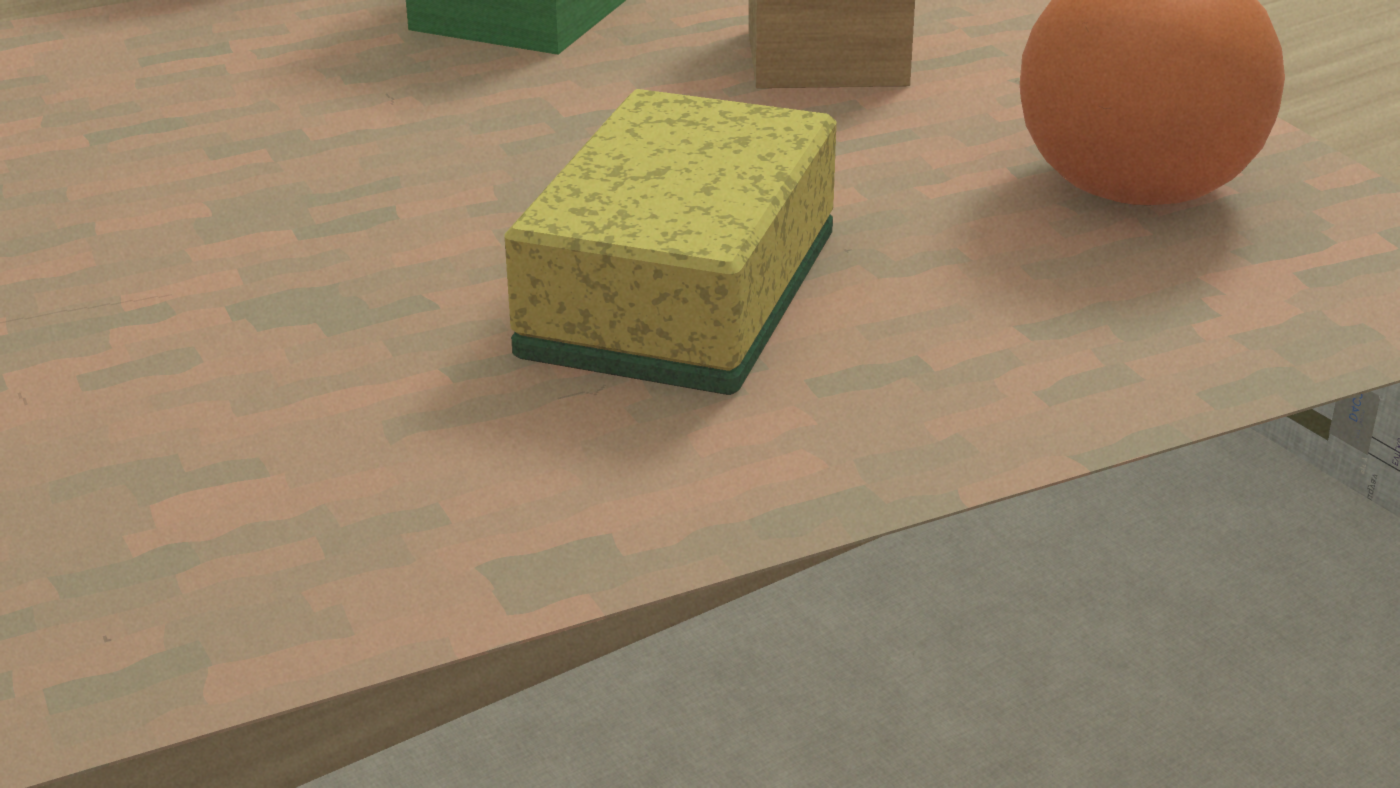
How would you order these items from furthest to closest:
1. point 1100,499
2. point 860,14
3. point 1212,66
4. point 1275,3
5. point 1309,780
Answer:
point 1100,499 > point 1309,780 > point 1275,3 > point 860,14 > point 1212,66

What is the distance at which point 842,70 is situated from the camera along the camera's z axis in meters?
0.587

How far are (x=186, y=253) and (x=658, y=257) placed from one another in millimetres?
145

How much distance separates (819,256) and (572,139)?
0.327ft

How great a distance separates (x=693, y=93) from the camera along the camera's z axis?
0.587 m

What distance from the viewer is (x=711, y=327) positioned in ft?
1.417

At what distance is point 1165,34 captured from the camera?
481mm

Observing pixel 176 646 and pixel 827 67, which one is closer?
pixel 176 646

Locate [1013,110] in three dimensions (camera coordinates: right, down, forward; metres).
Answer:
(0.094, -0.085, 0.575)

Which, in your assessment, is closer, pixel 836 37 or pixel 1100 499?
pixel 836 37

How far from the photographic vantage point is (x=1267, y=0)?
653mm

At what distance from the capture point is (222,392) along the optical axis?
443 mm

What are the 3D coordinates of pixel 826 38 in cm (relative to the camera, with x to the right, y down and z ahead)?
(3.8, -10.8, 58.2)

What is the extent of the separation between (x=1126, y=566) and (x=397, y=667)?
144.8cm

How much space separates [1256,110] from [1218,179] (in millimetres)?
21

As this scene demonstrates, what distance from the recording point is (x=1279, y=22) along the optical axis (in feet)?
2.088

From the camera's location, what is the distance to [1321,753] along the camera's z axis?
60.19 inches
